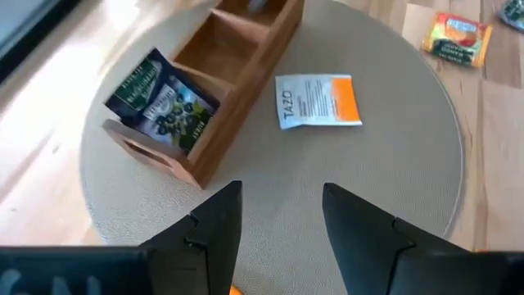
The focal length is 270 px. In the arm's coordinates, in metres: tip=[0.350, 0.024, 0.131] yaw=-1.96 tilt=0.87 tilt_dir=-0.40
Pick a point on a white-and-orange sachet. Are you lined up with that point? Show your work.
White-and-orange sachet: pixel (318, 100)
Going straight down, the gripper lands at: (275, 249)
Gap right in the picture ≈ 0.046 m
Gap up in the picture ≈ 0.142 m
Picture right, in the arm's axes = (cos(yaw), sin(yaw)) = (cos(-1.96), sin(-1.96)) = (-0.379, -0.925)
Picture up, in the arm's axes = (-sin(yaw), cos(yaw)) = (0.925, -0.379)
Move = gap right · picture right + gap up · picture up = 0.046 · (-0.379, -0.925) + 0.142 · (0.925, -0.379) = (0.114, -0.096) m
Target = tip + move = (0.350, 0.024) + (0.114, -0.096) = (0.464, -0.072) m
Distance to move = √(0.114² + (-0.096)²) = 0.149 m
Lined up (within 0.02 m)? 0.149 ≥ 0.02, so no
